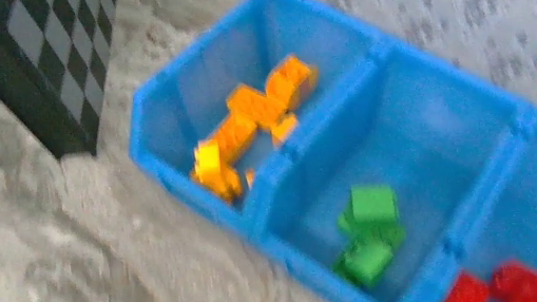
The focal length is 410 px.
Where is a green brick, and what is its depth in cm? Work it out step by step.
Location: (374, 202)
Opposite edges: (350, 205), (395, 203)
Size in the image = sqrt((395 - 350)^2 + (205 - 203)^2) = 45 px
Physical size: about 4.2 cm
Depth = focal length * physical size / size in the image = 410 * 4.2 / 45 = 38.3 cm
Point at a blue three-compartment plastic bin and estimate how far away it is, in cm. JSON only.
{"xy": [498, 181], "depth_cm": 33.7}
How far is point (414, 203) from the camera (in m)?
0.449
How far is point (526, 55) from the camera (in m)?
0.471
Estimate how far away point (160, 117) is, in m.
0.402
